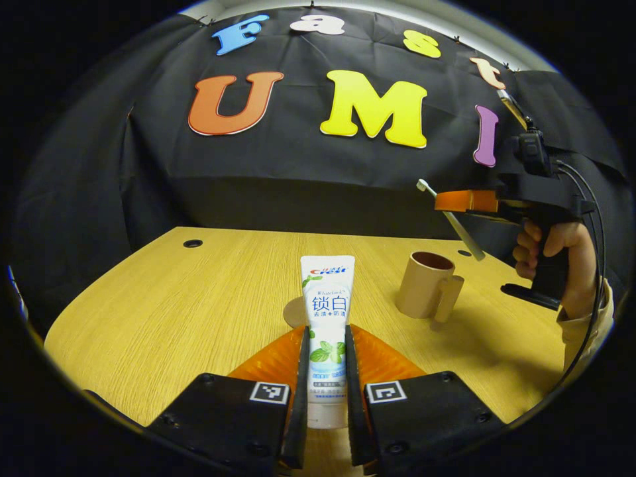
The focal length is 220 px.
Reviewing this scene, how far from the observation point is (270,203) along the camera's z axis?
1.892 ft

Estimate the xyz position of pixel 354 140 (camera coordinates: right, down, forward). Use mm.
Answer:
(103, -324, 547)

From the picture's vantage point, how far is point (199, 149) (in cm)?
48.6

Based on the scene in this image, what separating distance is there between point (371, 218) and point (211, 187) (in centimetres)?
48.4

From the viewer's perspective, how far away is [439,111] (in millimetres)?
520

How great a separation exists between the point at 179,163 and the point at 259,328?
559 millimetres

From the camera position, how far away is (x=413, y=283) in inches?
10.21

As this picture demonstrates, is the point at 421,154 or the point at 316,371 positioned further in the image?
the point at 421,154

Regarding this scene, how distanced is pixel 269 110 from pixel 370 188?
15.64 inches

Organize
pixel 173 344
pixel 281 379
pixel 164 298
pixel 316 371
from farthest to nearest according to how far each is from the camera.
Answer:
pixel 164 298 → pixel 173 344 → pixel 316 371 → pixel 281 379

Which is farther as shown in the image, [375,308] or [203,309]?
[375,308]

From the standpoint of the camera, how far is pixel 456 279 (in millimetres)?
217

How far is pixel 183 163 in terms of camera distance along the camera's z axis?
0.487 meters

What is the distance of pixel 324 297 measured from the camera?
14.1cm

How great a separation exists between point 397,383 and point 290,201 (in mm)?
561

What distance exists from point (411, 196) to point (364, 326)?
52.1cm

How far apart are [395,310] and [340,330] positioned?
195 mm

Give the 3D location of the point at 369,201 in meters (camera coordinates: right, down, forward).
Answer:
(0.152, -0.127, 0.607)

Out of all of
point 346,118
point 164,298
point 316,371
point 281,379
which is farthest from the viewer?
point 346,118

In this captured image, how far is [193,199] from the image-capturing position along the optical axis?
0.538 m

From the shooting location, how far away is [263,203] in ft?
1.882

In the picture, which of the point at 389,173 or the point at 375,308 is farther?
the point at 389,173

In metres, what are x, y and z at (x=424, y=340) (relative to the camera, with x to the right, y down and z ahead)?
(0.139, 0.151, 0.222)
